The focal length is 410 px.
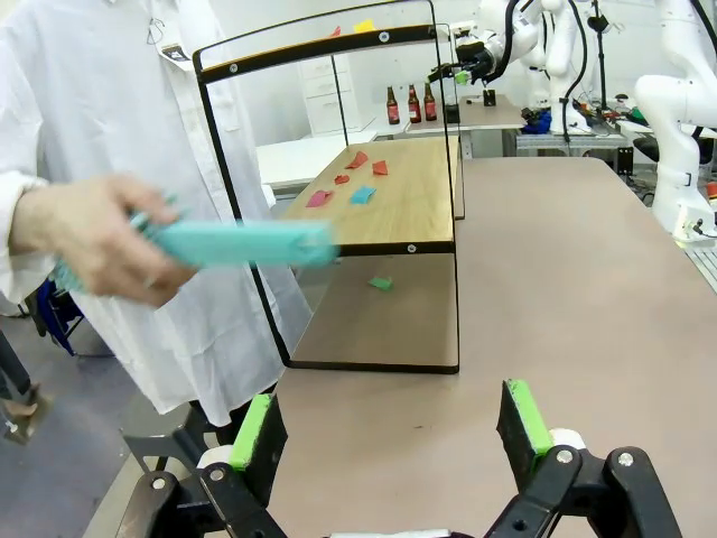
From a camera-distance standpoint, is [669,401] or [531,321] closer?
[669,401]

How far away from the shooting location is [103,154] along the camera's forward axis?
1.417 ft

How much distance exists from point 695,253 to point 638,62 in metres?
3.260

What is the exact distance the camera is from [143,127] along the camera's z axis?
1.552 ft

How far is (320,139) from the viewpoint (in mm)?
1549

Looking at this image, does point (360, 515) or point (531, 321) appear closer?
point (360, 515)

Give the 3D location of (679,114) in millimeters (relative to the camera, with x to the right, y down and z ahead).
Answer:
(723, -367, 672)

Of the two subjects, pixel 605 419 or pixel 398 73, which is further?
pixel 398 73

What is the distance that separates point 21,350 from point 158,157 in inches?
109.33

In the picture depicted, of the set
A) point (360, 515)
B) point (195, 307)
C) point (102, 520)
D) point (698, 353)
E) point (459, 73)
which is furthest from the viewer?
point (102, 520)

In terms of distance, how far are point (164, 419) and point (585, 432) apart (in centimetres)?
109.7

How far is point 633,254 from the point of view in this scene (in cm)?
55.0

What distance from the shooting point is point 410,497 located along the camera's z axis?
311 millimetres

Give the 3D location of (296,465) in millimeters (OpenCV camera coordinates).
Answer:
(-63, 180, 355)

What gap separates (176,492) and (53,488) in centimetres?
189.3

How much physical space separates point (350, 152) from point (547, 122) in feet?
5.711

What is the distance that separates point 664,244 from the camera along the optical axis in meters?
0.557

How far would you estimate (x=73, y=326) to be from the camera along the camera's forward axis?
2.051 m

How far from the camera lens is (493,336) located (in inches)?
18.26

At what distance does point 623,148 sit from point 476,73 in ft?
4.804

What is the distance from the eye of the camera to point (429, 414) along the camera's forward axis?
38.6 cm

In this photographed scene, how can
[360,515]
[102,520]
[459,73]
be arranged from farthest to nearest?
1. [102,520]
2. [459,73]
3. [360,515]

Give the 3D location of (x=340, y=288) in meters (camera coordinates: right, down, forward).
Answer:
(-0.034, 0.019, 0.610)
